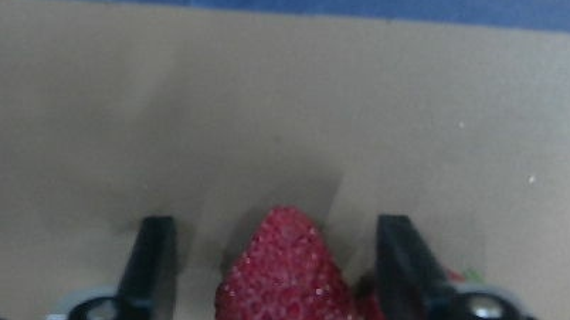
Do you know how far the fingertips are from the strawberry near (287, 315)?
roughly 2.0 centimetres

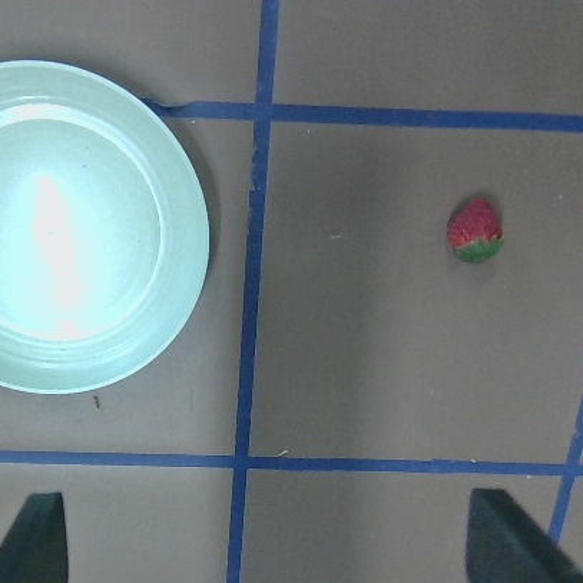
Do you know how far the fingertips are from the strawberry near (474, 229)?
roughly 29.5 centimetres

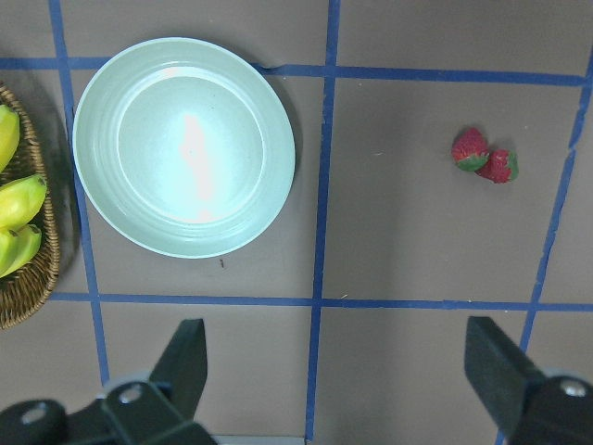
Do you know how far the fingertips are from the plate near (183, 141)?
roughly 29.4 centimetres

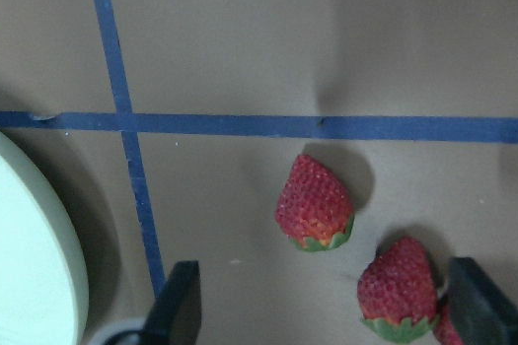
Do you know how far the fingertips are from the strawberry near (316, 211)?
roughly 2.5 centimetres

